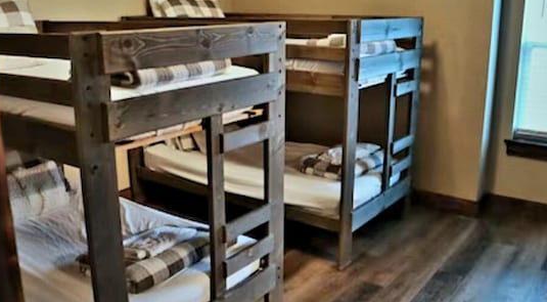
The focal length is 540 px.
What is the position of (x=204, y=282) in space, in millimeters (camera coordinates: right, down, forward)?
(-232, 443, 1853)

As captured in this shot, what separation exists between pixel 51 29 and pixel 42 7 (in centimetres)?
18

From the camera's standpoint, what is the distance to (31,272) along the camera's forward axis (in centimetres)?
184

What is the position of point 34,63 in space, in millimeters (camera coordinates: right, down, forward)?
(-985, -358, 2229)

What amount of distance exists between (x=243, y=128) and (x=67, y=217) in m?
0.94

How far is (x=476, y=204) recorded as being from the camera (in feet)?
10.7

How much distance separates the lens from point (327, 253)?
279 cm

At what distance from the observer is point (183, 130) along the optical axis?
7.54ft

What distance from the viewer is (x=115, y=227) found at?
4.78ft

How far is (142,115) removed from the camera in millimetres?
1456

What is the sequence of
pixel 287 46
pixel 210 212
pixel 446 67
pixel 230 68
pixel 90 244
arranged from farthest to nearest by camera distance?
1. pixel 446 67
2. pixel 287 46
3. pixel 230 68
4. pixel 210 212
5. pixel 90 244

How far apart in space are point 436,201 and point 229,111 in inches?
80.5

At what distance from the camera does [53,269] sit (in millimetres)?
1860

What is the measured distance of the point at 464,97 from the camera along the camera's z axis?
124 inches

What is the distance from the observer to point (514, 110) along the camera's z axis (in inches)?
126

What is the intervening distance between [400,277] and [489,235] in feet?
2.48

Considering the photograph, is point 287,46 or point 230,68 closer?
point 230,68

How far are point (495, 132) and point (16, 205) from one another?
2642mm

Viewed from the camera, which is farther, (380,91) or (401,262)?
(380,91)

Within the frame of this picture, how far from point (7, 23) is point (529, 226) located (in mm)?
2939

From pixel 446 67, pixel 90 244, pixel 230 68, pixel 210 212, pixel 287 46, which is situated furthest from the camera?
pixel 446 67

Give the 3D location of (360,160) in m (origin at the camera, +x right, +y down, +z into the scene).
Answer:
(0.46, 0.05, 2.90)
